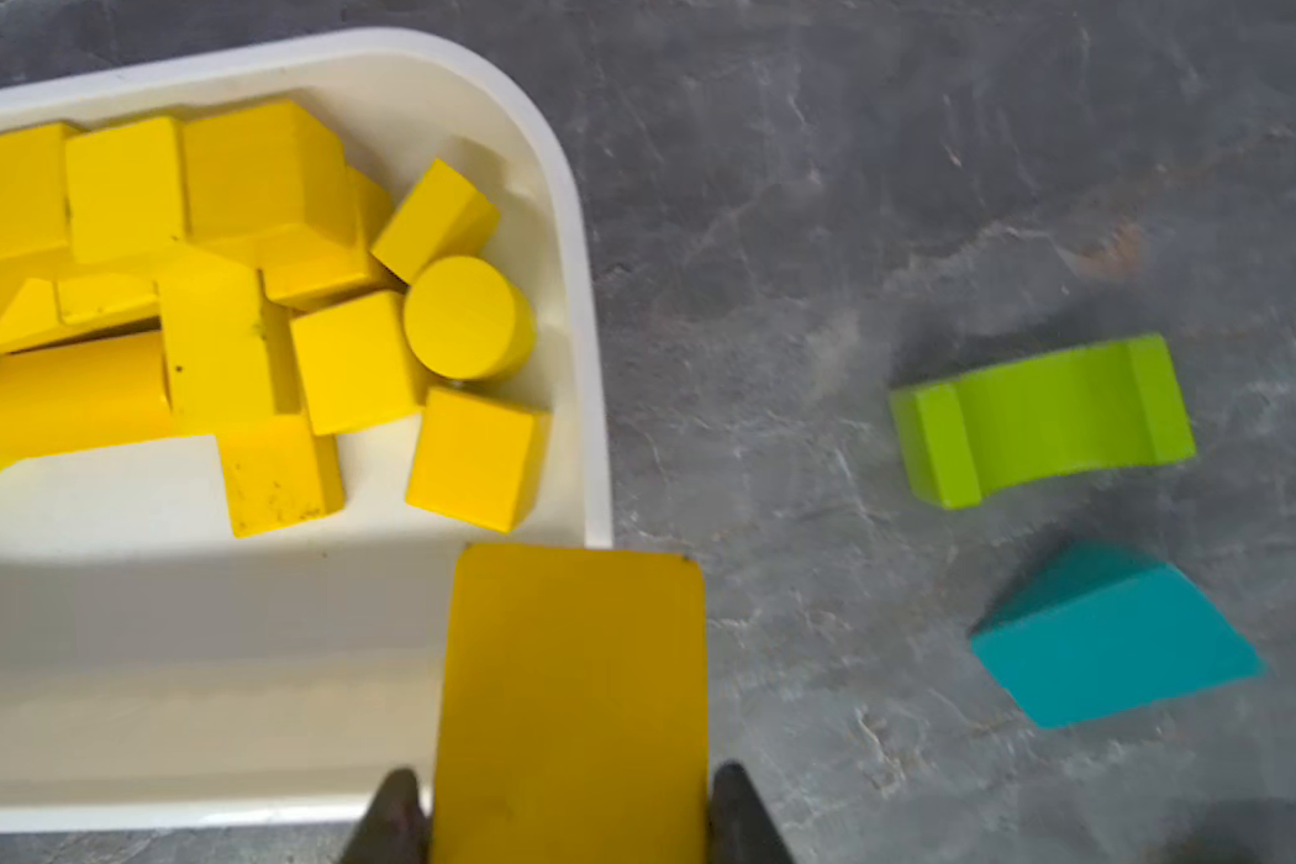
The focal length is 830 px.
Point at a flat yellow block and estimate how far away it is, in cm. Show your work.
Location: (572, 657)
Endpoints: (437, 761), (708, 783)
Apparent span = √((708 − 437)² + (783 − 761)²) = 272 px
True span ≈ 2.9 cm
Depth = focal length × true span ÷ apparent span = 830 × 2.9 ÷ 272 = 8.8 cm
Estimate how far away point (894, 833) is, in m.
0.225
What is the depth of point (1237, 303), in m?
0.221
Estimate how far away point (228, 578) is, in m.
0.253
